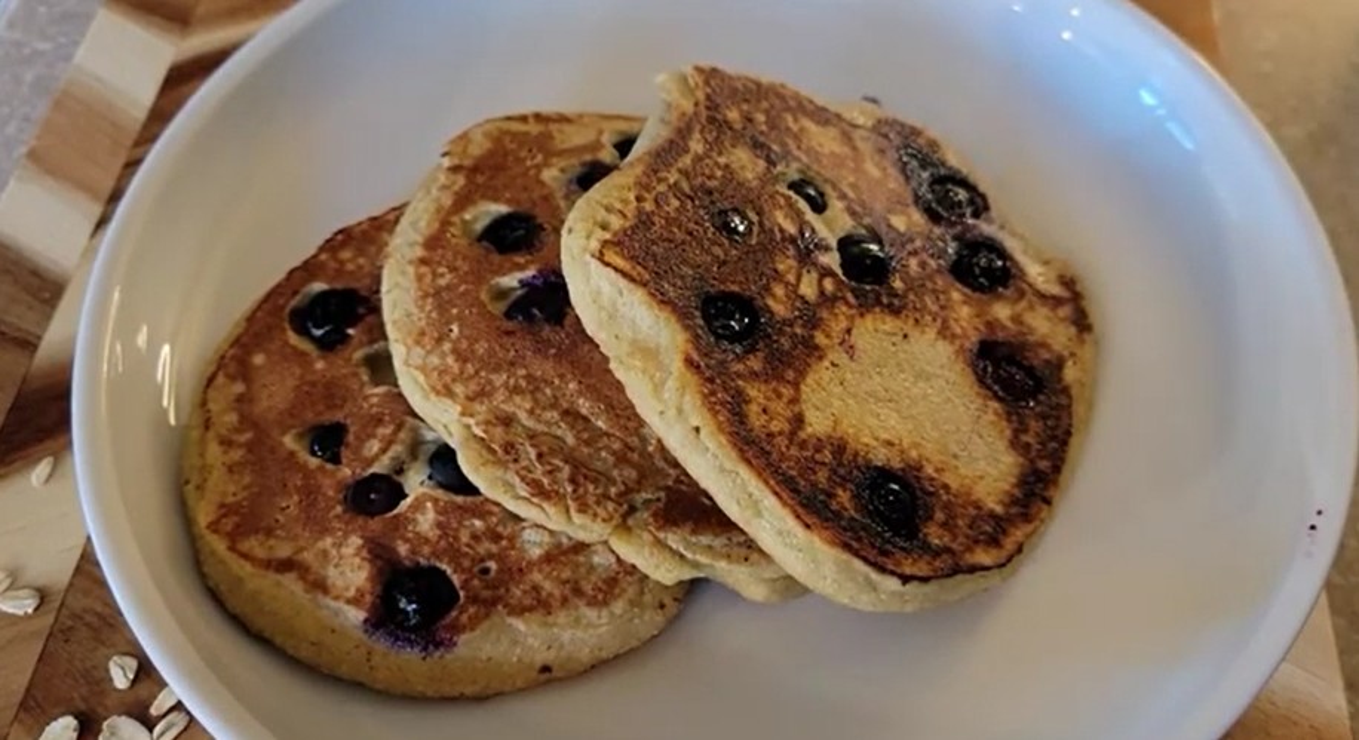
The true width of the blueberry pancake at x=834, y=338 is 9.8 cm.
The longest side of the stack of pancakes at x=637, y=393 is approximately 15.8 cm.
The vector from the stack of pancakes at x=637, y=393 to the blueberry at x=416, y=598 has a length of 5.1 cm.
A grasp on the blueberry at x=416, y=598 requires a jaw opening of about 1.4 cm.
